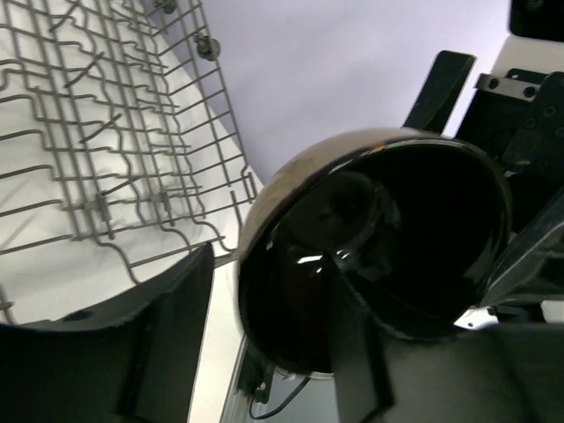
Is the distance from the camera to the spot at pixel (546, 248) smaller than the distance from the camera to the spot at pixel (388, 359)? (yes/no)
no

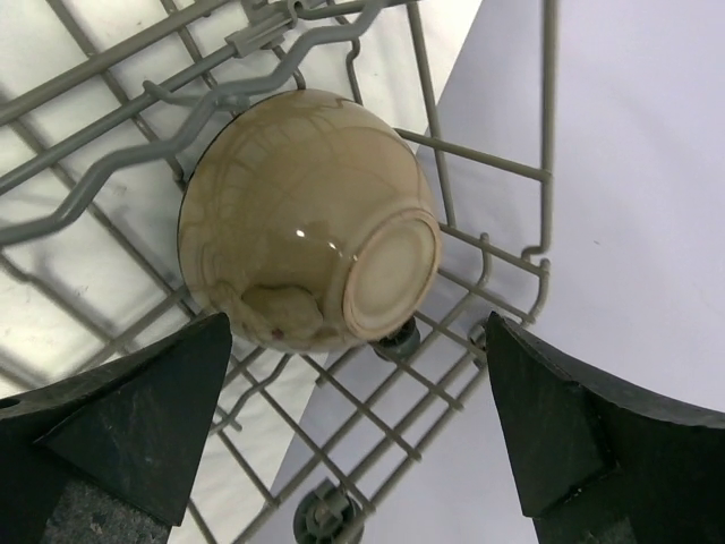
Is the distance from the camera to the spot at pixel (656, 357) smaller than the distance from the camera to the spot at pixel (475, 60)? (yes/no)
yes

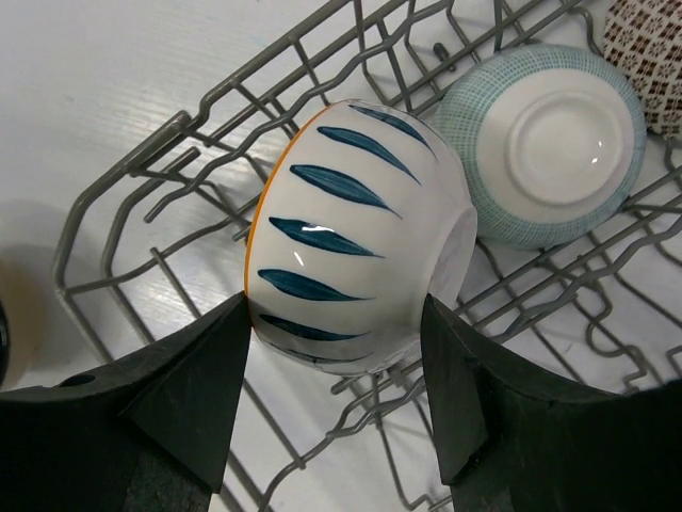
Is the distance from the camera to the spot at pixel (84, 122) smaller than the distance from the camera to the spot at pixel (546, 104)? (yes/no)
no

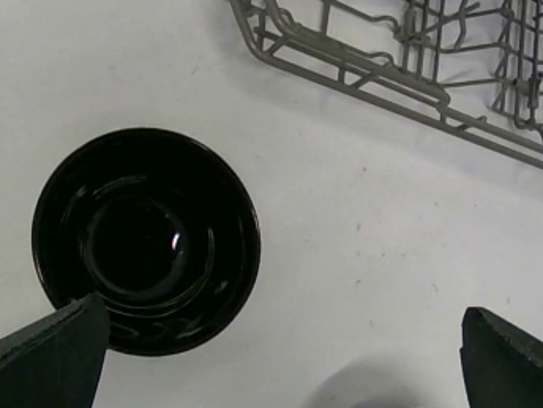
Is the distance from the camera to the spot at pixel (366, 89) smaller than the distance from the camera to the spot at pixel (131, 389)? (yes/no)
no

